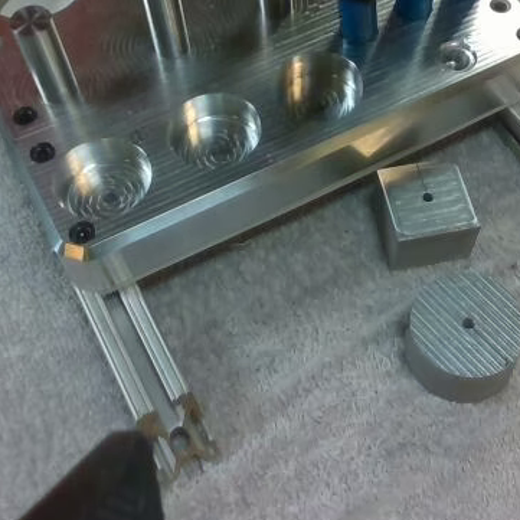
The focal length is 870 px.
Depth reading at the grey square block seen at (428, 215)? Report lengths in inches. Around 15.5 inches
Looking at the picture, what's the actual width of the grey ribbed disc seen at (464, 333)? Report lengths in inches. Around 1.9 inches
Give me the width of the grey square block seen at (428, 215), please. Report lengths in inches. Around 1.7 inches
From this vantage point, how far off is the grey ribbed disc seen at (464, 333)? Report lengths in inches. Around 14.4 inches
